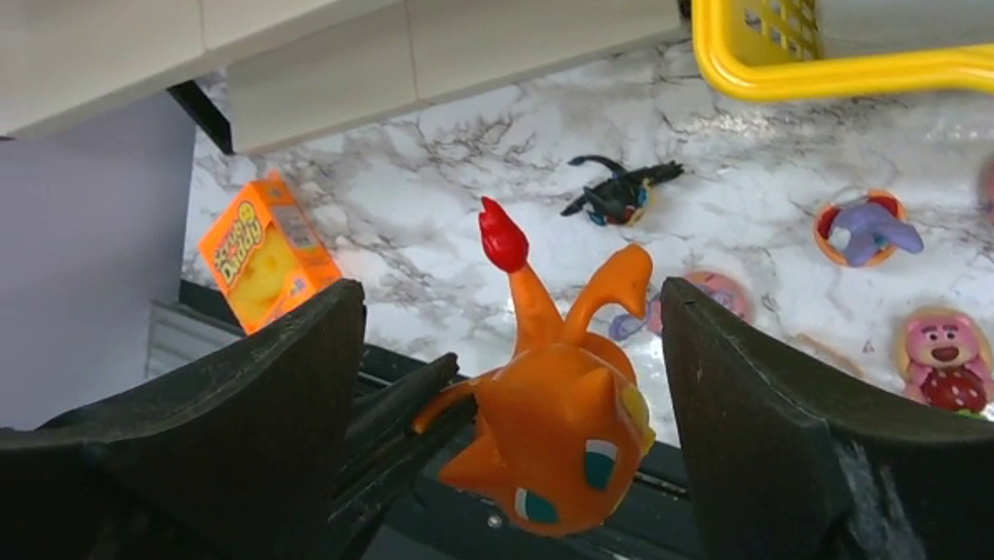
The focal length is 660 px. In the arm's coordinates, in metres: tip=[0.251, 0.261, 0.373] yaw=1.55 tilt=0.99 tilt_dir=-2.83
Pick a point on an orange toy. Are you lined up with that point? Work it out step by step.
Orange toy: at (560, 445)
Spot straight below the gripper: (751, 252)
Gap right in the picture ~ 0.018 m (measured in the arm's xy plane; from this camera angle, the point appears left of the landing spot)
Gap up in the picture ~ -0.029 m
Picture right, in the arm's axes = (cos(yaw), sin(yaw)) = (cos(1.55), sin(1.55)) = (0.021, 1.000)
Picture up, in the arm's axes = (-sin(yaw), cos(yaw)) = (-1.000, 0.021)
Move = gap right * picture right + gap up * picture up = 0.018 * (0.021, 1.000) + (-0.029) * (-1.000, 0.021) = (0.029, 0.017) m
New position = tip + move = (0.251, 0.261) + (0.029, 0.017) = (0.280, 0.278) m
Length of the move = sqrt(0.029**2 + 0.017**2) = 0.034 m
Lined up (within 0.02 m)? 0.034 >= 0.02, so no
